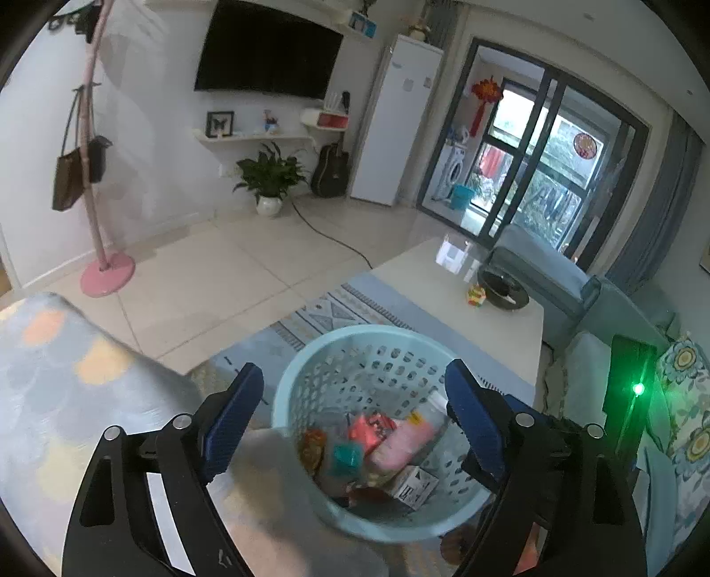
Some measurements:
(1) Distance of the spot at pixel 380,134 from the lens, in metres?
Solution: 2.09 m
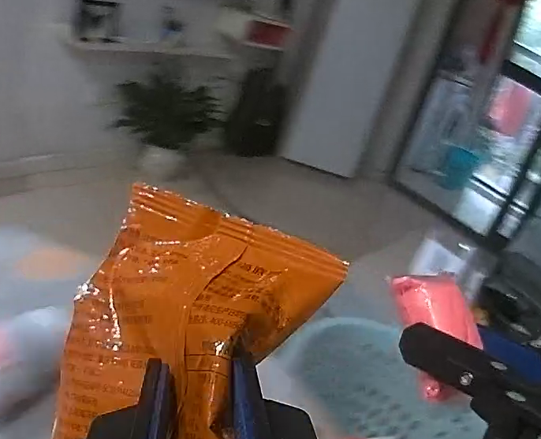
(2) Distance of the spot at pixel 498,111 from the lens, in metres?
Solution: 3.99 m
